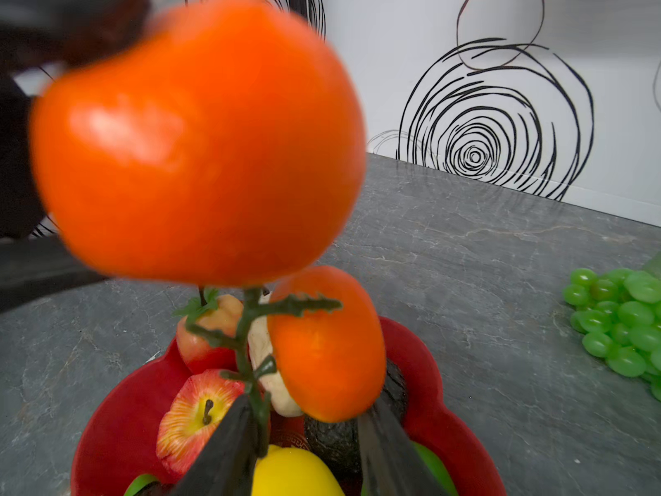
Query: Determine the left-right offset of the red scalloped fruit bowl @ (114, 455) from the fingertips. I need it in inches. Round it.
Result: Measured sideways from the fingers, the position of the red scalloped fruit bowl @ (114, 455) is 5 in left.
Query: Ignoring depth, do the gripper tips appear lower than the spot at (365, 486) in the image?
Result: No.
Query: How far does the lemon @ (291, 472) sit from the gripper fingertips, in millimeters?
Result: Right now, the lemon @ (291, 472) is 84 mm from the gripper tips.
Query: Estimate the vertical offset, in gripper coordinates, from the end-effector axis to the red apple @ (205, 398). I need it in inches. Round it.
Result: The gripper's vertical error to the red apple @ (205, 398), expressed in its own frame, is 3 in down.
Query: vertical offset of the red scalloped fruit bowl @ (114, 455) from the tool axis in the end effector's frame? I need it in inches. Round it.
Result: The up/down offset of the red scalloped fruit bowl @ (114, 455) from the tool axis, in the end effector's frame, is 5 in down.
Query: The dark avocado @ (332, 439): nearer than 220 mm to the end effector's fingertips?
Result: Yes
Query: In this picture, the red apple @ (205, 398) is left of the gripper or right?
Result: In the photo, the red apple @ (205, 398) is found to the left of the gripper.
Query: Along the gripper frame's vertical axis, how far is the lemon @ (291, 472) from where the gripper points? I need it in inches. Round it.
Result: In the tool frame, the vertical correction needed to align with the lemon @ (291, 472) is 3 in down.
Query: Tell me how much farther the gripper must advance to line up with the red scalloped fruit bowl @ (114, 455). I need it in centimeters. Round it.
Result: Projected onto the approach axis, the distance from the fingertips to the red scalloped fruit bowl @ (114, 455) comes to 5 cm.
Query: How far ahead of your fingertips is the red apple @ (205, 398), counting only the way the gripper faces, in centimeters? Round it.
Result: To be level with the red apple @ (205, 398), the gripper must still advance 6 cm.
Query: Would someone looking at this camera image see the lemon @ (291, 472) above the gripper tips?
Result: No.
